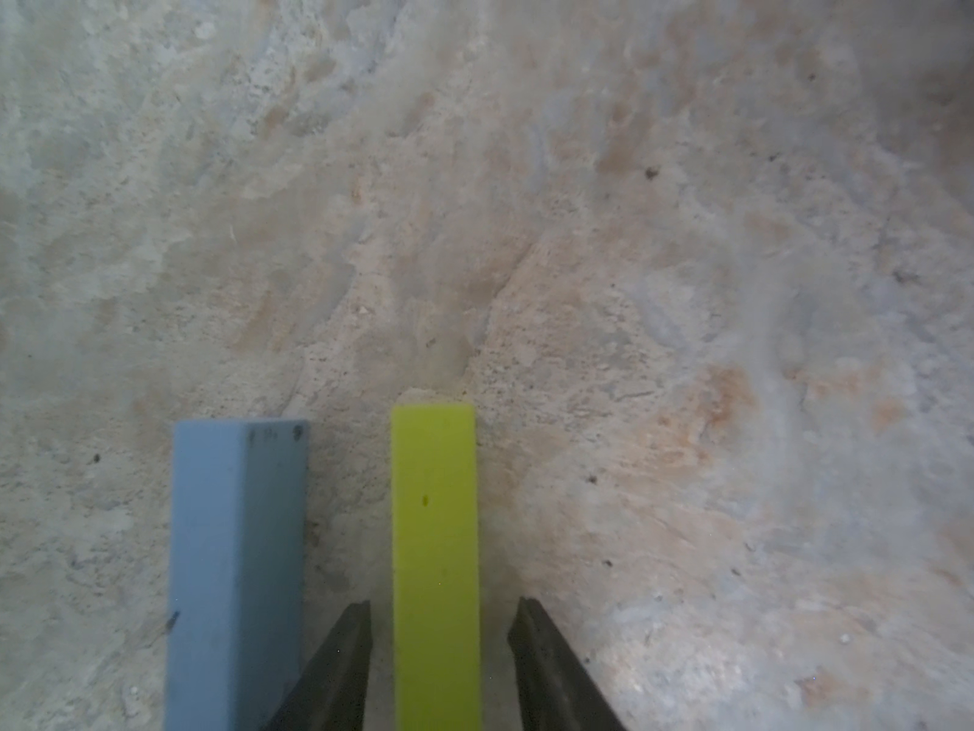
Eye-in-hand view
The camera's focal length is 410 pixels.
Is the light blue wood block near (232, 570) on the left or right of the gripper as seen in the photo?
Left
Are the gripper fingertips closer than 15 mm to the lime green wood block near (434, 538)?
No
